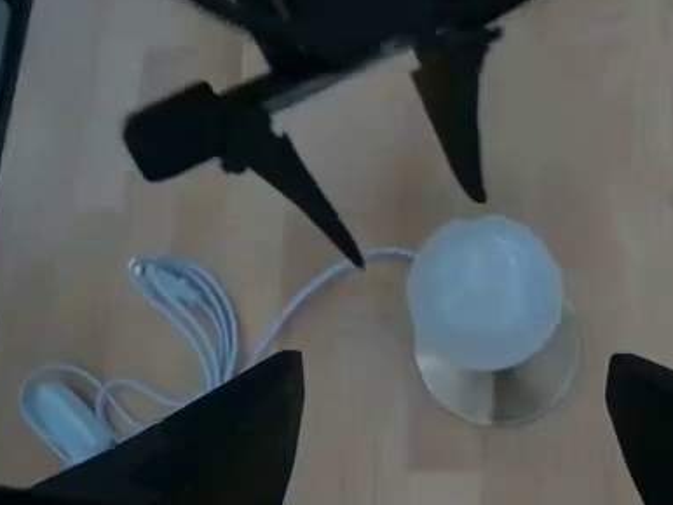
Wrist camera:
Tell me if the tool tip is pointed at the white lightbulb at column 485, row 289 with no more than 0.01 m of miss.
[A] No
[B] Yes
[A]

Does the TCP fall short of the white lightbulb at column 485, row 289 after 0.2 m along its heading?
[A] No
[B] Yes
[A]

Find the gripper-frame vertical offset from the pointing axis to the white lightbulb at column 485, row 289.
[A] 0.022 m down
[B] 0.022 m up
[A]

